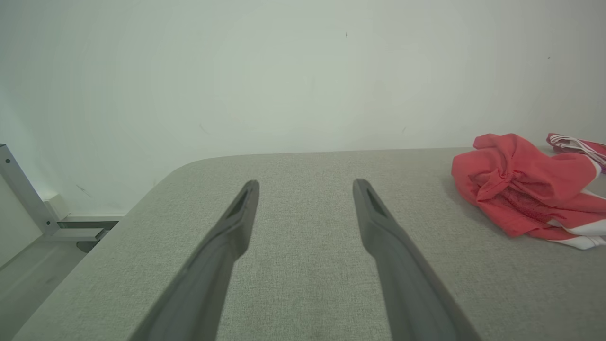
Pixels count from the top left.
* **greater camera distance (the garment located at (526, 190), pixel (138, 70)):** Pixel (138, 70)
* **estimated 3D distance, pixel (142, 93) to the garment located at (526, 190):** 828 mm
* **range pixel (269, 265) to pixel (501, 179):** 289 mm
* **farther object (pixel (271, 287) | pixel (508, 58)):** Pixel (508, 58)
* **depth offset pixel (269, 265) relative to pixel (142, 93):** -367 mm
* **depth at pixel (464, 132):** 685 mm
